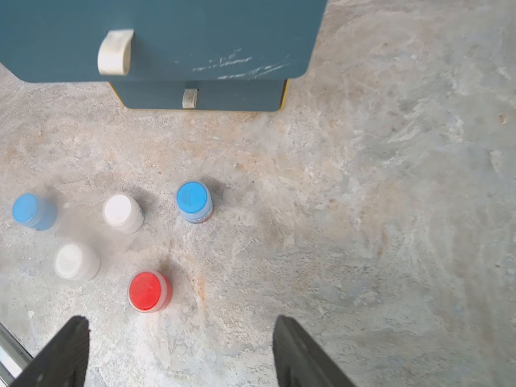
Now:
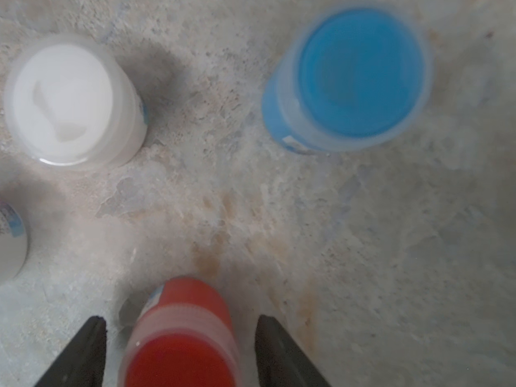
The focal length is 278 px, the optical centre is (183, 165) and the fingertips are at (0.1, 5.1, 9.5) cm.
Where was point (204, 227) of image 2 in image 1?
[163, 253]
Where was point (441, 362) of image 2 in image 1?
[252, 300]
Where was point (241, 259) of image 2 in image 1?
[176, 264]
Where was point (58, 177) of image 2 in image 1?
[113, 239]
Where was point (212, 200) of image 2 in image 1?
[166, 242]
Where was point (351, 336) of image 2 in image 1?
[218, 292]
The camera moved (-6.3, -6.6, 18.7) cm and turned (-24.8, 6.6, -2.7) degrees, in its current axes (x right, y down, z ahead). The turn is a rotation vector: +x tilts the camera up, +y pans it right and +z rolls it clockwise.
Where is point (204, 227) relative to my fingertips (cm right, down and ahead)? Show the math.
In image 1: (163, 253)
Lens distortion: small, but non-square pixels can throw off triangulation
Depth by eye ~ 10.4 cm
Right of the camera = (x - centre x) * depth / focal length = (204 - 183) * 10.4 / 278 = 0.8 cm
Down from the camera = (y - centre y) * depth / focal length = (227 - 165) * 10.4 / 278 = 2.3 cm
From the fingertips = (right, down, depth) - fingertips = (0.8, 2.3, 10.4) - (0.1, 5.1, 9.5) = (0.7, -2.8, 0.9) cm
Would closing now pinch that exact spot? no
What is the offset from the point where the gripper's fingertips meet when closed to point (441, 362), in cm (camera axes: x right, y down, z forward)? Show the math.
In image 1: (252, 300)
Lens distortion: small
Corrected for the turn = (252, 300) rotated by (24.8, -6.6, 2.7) degrees = (210, 171)
Parallax in x = 210 - 441 = -231 px
Pixels from centre = 210 - 183 = 27 px
Depth = (focal length * move right - pixels from centre * move ahead) / parallax = (278 * (-6.3) - 27 * 18.7) / (-231) = (-1751.4 - 504.9) / (-231) = -2256.3 / (-231) = 9.8 cm
Right of the camera ~ 9.1 cm
Down from the camera ~ 6.5 cm
From the fingertips = (right, down, depth) - fingertips = (9.1, 6.5, 9.8) - (0.1, 5.1, 9.5) = (9.0, 1.4, 0.3) cm
Would closing now pinch that exact spot? no
